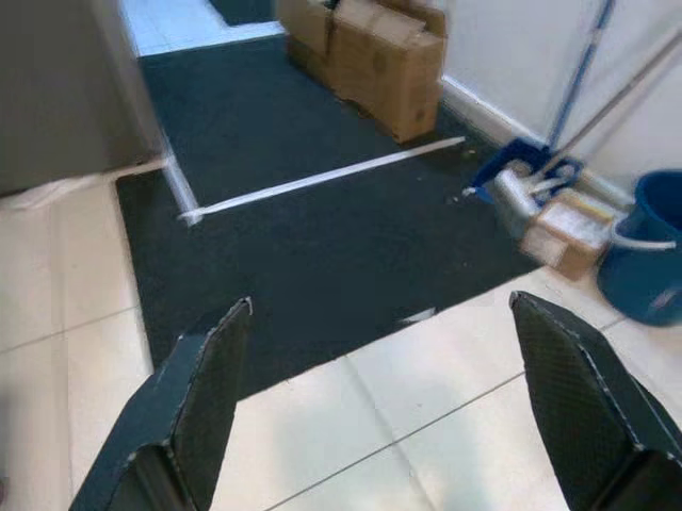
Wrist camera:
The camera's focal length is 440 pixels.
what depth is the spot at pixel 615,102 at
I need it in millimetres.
926

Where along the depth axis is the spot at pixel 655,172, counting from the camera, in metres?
0.883

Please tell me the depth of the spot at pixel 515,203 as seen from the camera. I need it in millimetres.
1073

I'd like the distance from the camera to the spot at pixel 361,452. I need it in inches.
29.1

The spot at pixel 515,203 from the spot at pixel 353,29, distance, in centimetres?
71.5

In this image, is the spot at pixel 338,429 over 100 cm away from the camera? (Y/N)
N.

